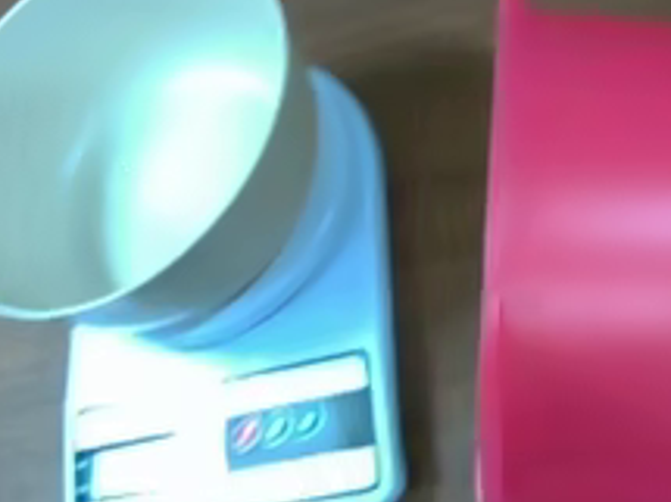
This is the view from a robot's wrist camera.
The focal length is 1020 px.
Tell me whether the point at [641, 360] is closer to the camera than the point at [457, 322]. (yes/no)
Yes
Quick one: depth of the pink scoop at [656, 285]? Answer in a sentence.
It's roughly 119 mm from the lens.
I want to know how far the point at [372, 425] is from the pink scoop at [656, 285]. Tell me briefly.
Approximately 285 mm.
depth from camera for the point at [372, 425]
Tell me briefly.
Approximately 396 mm.
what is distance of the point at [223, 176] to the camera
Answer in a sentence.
Its depth is about 465 mm.
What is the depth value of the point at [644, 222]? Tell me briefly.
Roughly 120 mm.
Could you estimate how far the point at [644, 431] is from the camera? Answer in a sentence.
It's about 123 mm away.
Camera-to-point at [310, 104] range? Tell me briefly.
About 392 mm.
